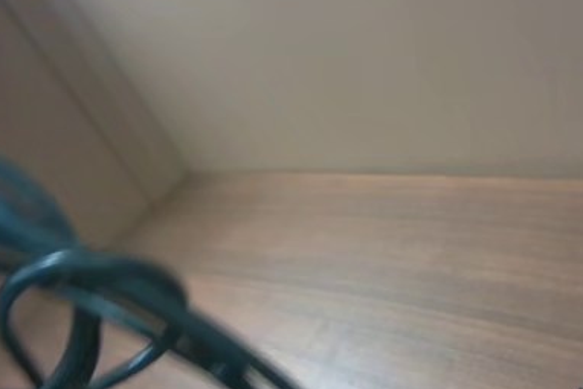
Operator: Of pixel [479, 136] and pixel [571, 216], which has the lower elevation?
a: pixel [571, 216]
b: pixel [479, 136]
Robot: a
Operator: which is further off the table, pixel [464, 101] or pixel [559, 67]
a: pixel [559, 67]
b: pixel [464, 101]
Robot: a
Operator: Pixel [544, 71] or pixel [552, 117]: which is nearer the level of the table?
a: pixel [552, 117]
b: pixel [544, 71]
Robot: a
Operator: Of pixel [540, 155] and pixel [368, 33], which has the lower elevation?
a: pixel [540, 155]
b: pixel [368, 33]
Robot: a
